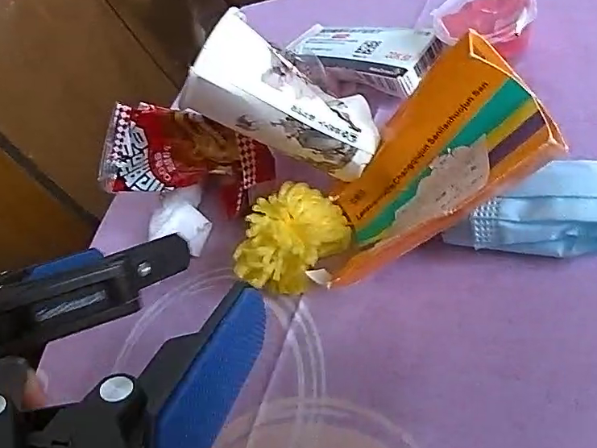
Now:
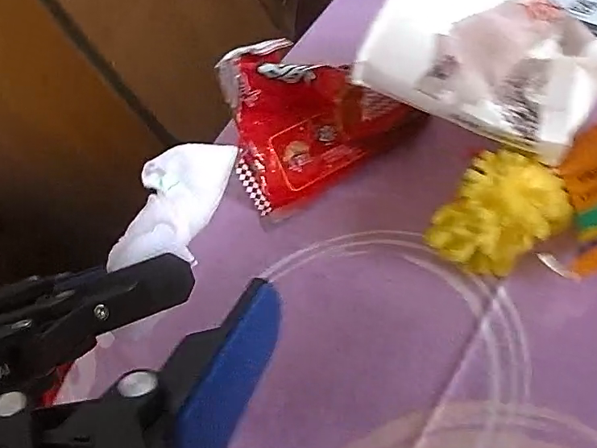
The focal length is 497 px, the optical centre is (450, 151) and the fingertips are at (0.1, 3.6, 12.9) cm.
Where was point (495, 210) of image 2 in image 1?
[273, 245]
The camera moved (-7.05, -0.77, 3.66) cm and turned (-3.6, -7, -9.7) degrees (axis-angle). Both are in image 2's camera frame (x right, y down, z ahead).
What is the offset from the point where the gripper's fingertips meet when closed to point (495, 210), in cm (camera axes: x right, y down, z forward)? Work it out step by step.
In image 1: (273, 245)
Lens distortion: too large to triangulate
Depth by eye ≈ 16.8 cm
Right of the camera = (x - centre x) · depth / focal length = (495 - 450) · 16.8 / 497 = 1.5 cm
Down from the camera = (y - centre y) · depth / focal length = (210 - 151) · 16.8 / 497 = 2.0 cm
Offset = (right, down, depth) - fingertips = (1.5, 2.0, 16.8) - (0.1, 3.6, 12.9) = (1.4, -1.6, 3.9) cm
Between the fingers? no
